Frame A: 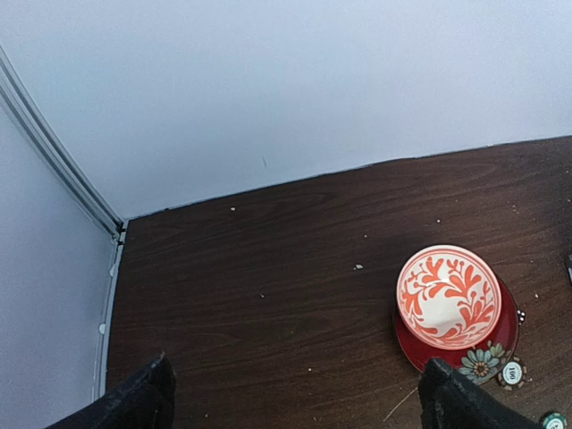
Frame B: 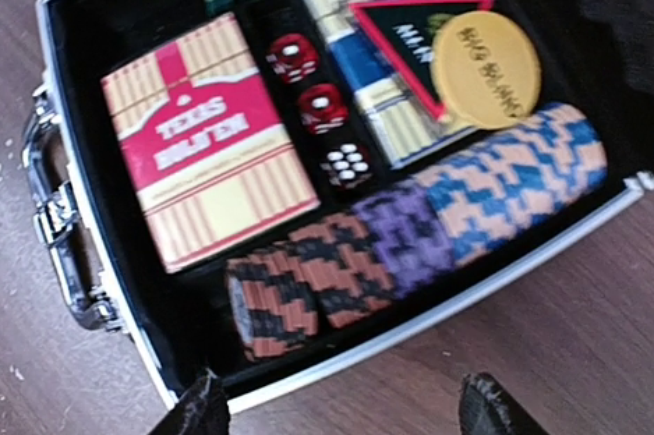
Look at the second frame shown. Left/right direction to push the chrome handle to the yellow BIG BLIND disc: right.
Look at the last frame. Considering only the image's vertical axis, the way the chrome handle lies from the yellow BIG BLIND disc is down.
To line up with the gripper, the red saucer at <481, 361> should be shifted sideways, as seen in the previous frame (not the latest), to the left.
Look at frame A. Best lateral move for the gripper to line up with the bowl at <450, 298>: right.
